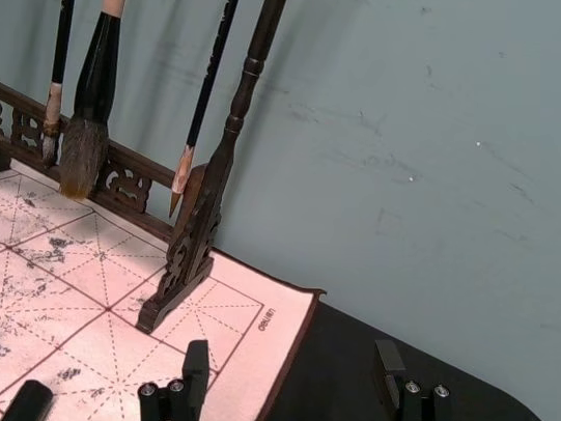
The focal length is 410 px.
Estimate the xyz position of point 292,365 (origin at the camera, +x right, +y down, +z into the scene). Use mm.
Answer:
(10, 124, 321)

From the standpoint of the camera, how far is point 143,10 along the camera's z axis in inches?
15.42

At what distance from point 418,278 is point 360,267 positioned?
0.06 m

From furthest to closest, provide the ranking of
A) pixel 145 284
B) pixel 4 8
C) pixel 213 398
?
1. pixel 4 8
2. pixel 145 284
3. pixel 213 398

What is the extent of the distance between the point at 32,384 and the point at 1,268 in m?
0.13

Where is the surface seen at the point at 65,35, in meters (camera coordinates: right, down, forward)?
(-0.154, -0.125, 0.291)

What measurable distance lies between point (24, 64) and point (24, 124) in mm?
148

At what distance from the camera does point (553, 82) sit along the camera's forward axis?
33.0cm

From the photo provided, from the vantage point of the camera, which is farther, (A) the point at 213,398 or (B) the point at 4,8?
(B) the point at 4,8

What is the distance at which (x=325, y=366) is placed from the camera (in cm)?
33.3

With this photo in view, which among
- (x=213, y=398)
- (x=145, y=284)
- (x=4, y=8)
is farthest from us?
(x=4, y=8)

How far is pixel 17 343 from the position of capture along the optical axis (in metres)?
0.25

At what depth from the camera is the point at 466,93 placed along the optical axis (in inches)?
13.64

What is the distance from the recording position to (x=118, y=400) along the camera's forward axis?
0.24 m

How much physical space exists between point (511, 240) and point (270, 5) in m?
0.29

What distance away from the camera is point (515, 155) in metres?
0.35

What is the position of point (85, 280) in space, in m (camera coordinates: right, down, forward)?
(-0.158, 0.057, 0.324)

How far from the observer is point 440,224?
38.2cm

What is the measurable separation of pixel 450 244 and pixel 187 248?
24.3 centimetres

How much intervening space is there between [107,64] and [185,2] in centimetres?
14.2

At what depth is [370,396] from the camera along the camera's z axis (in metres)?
0.32

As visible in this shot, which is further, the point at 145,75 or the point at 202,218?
the point at 145,75
